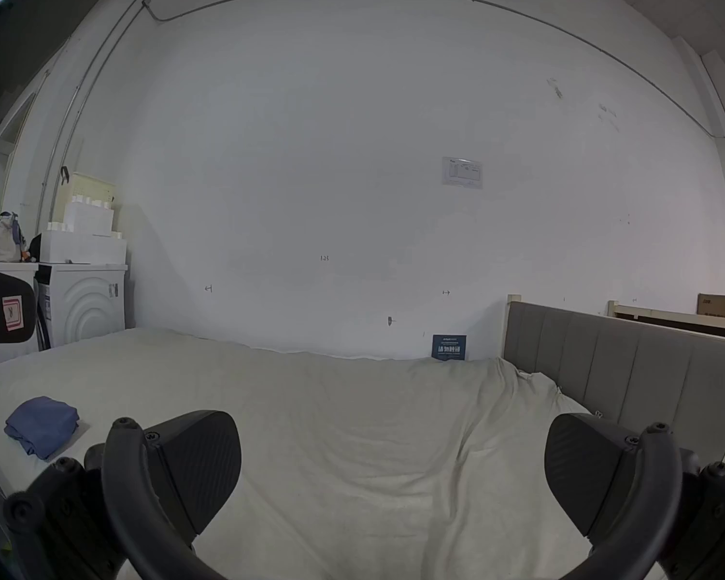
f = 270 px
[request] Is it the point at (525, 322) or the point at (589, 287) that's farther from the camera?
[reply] The point at (589, 287) sits farther back.
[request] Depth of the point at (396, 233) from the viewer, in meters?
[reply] I'd say 1.31 m.
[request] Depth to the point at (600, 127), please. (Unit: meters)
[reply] Estimated at 1.20 m.
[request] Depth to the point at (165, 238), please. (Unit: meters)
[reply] Estimated at 1.35 m.
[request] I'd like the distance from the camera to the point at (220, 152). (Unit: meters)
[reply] Around 1.32 m.
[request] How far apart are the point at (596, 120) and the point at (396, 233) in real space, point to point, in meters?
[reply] It comes to 1.75 m.
